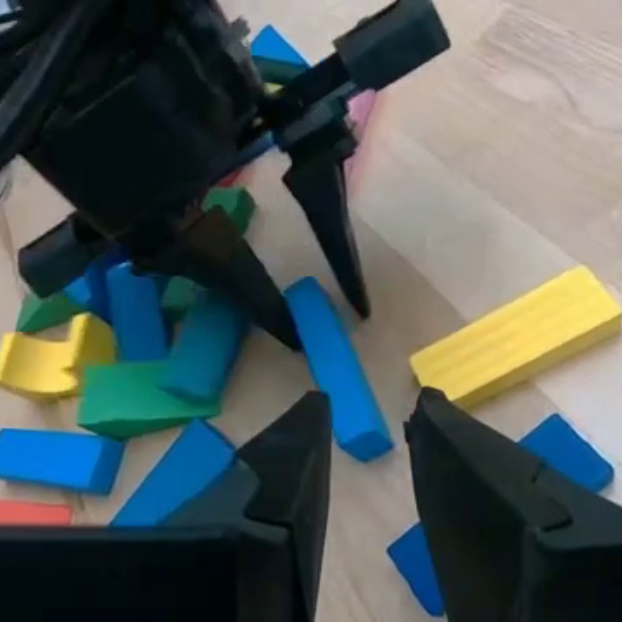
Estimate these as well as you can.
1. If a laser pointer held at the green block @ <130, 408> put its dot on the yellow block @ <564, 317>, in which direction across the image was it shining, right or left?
right
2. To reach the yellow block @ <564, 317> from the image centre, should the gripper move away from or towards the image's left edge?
away from
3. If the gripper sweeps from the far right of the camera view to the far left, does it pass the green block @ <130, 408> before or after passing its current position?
after
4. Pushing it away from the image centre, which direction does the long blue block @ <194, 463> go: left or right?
left
